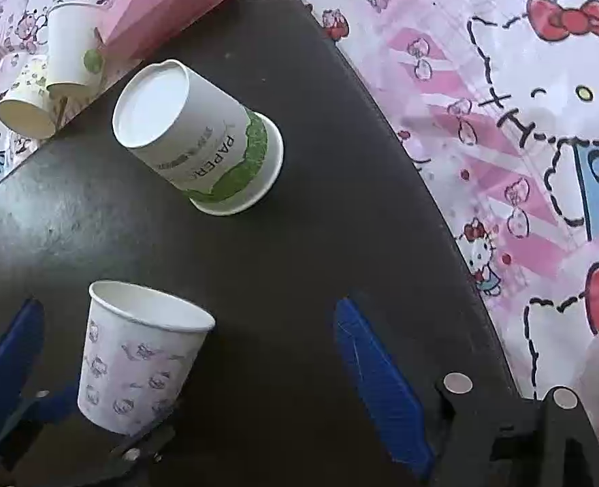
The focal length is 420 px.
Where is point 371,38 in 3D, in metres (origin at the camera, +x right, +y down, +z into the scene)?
(0.052, -0.126, 0.242)

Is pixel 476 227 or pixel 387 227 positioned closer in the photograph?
pixel 476 227

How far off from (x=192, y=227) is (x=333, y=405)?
0.145 m

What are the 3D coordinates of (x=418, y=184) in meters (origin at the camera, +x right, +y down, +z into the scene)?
(0.065, -0.029, 0.217)

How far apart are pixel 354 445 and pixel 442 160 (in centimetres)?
15.2

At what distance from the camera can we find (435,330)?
0.197 m

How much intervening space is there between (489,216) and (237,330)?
15.1cm

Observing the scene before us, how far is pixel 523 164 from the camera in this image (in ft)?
0.585

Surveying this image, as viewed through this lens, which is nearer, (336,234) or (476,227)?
(476,227)

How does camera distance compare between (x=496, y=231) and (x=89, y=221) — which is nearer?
(x=496, y=231)

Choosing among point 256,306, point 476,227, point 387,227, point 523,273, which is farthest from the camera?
point 256,306

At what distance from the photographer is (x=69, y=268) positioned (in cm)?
30.7

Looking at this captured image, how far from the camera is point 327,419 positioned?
0.683 feet

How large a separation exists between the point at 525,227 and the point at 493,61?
9.1cm

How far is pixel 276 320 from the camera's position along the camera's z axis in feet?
0.765

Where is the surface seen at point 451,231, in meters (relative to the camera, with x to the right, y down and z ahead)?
(0.079, -0.004, 0.205)

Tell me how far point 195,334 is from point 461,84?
0.192 metres

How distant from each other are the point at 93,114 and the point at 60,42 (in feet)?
0.256

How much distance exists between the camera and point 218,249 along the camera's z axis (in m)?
0.257

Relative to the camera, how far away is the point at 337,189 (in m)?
0.236

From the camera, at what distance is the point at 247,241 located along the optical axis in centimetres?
25.1

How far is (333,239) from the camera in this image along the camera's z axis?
9.07 inches

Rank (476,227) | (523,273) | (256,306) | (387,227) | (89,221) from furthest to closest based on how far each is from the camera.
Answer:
(89,221) → (256,306) → (387,227) → (476,227) → (523,273)
